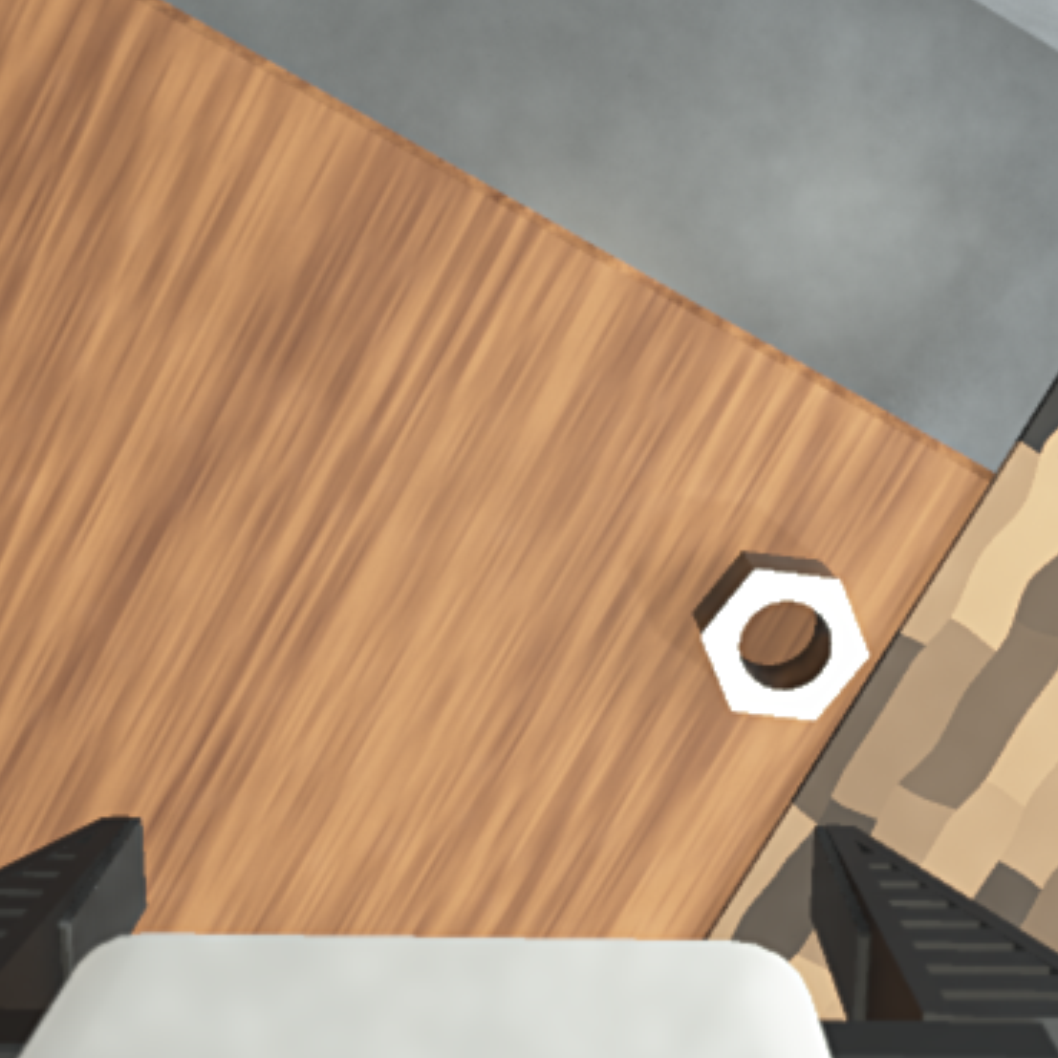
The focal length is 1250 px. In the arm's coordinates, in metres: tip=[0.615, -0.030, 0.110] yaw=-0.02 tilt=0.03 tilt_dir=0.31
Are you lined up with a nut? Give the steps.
Nut: at (801, 672)
Going straight down, the gripper lands at: (489, 675)
Error right in the picture ~ 0.056 m
Error up in the picture ~ 0.003 m
Picture right, in the arm's axes = (cos(yaw), sin(yaw)) = (cos(-0.02), sin(-0.02)) = (1.000, -0.020)
Picture up, in the arm's axes = (-sin(yaw), cos(yaw)) = (0.020, 1.000)
Move = error right * picture right + error up * picture up = 0.056 * (1.000, -0.020) + 0.003 * (0.020, 1.000) = (0.056, 0.002) m
Goal = tip + move = (0.615, -0.030) + (0.056, 0.002) = (0.671, -0.028) m
Length of the move = sqrt(0.056**2 + 0.002**2) = 0.056 m
Lined up (within 0.02 m)? 0.056 >= 0.02, so no
